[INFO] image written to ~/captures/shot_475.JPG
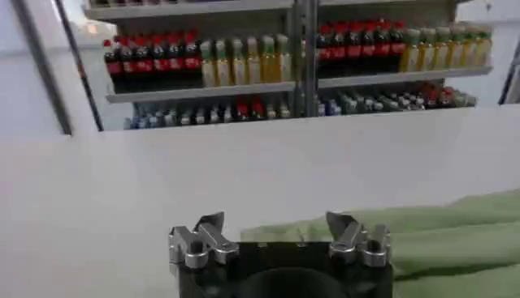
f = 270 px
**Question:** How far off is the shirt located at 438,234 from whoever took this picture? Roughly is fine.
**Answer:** 11 inches

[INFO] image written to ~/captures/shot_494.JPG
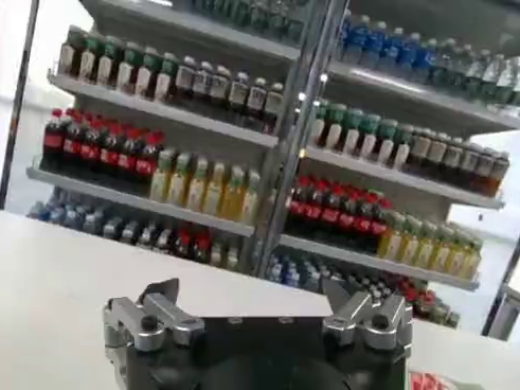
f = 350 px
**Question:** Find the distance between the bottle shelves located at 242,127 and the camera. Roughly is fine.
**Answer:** 53 inches

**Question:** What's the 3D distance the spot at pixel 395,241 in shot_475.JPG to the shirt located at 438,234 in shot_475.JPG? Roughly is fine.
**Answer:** 2 inches

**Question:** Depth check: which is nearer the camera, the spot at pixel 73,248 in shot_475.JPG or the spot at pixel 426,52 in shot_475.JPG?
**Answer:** the spot at pixel 73,248 in shot_475.JPG

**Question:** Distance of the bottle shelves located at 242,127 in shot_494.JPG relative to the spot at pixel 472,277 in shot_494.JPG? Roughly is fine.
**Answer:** 45 inches

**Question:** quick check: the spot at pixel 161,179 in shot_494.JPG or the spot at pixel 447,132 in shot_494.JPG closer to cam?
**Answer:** the spot at pixel 161,179 in shot_494.JPG

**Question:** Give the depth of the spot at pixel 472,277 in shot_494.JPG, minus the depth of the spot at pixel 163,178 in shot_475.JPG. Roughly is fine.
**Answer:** 44 inches

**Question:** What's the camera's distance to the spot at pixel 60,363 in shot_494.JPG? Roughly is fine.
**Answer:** 12 inches

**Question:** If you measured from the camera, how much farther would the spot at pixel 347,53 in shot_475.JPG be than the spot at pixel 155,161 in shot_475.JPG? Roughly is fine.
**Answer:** 31 inches

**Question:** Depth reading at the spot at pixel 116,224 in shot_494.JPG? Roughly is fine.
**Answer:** 53 inches

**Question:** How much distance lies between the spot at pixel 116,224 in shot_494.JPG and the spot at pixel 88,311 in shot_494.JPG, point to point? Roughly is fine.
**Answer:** 41 inches

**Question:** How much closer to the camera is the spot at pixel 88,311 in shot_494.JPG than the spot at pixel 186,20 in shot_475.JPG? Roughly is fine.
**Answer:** 39 inches

